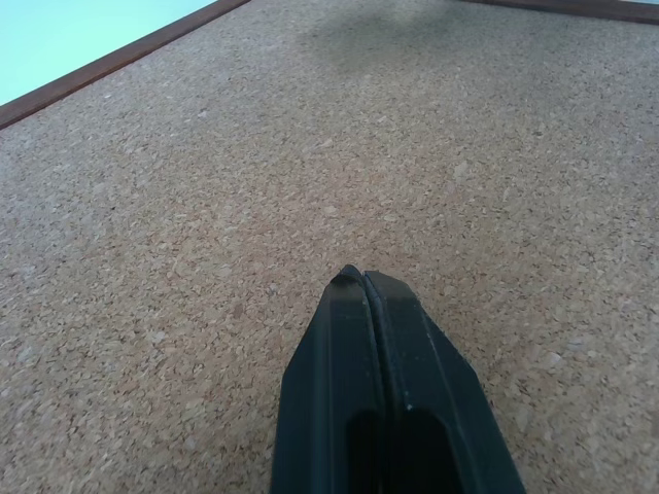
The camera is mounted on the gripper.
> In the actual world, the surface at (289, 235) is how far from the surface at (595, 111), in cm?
12.5
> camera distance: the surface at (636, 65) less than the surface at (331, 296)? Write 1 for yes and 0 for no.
0
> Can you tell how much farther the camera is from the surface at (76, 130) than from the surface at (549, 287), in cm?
7.3
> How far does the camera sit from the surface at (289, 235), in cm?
12.3
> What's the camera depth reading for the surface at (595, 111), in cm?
15.0
